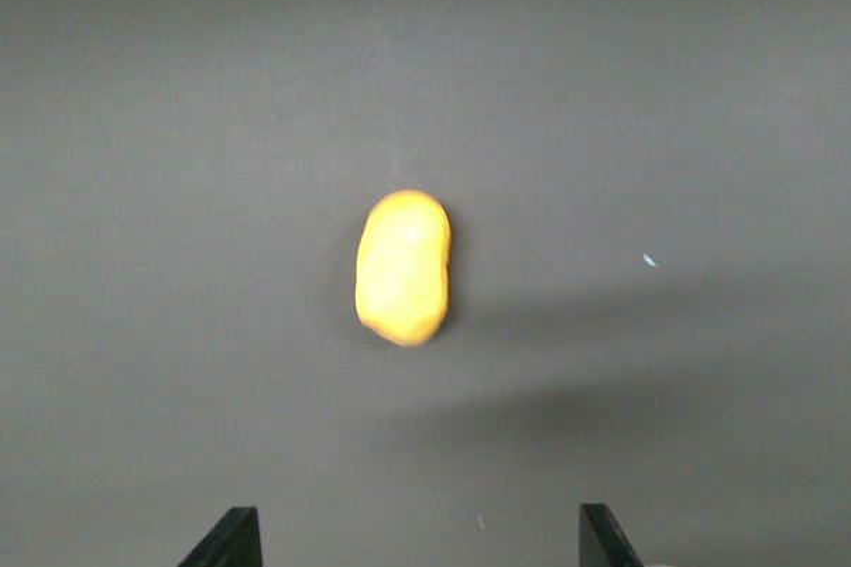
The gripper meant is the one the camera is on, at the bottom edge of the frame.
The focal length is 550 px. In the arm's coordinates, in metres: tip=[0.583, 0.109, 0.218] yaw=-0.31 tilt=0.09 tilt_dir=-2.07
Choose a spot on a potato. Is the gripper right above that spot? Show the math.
Potato: at (405, 240)
Going straight down, the gripper lands at: (446, 368)
Error right in the picture ≈ -0.020 m
Error up in the picture ≈ 0.088 m
Picture right, in the arm's axes = (cos(yaw), sin(yaw)) = (cos(-0.31), sin(-0.31)) = (0.952, -0.305)
Picture up, in the arm's axes = (-sin(yaw), cos(yaw)) = (0.305, 0.952)
Move = error right · picture right + error up · picture up = -0.020 · (0.952, -0.305) + 0.088 · (0.305, 0.952) = (0.008, 0.090) m
Goal = tip + move = (0.583, 0.109) + (0.008, 0.090) = (0.591, 0.199) m
Length of the move = √(0.008² + 0.090²) = 0.090 m
Lined up (within 0.02 m)? 0.090 ≥ 0.02, so no
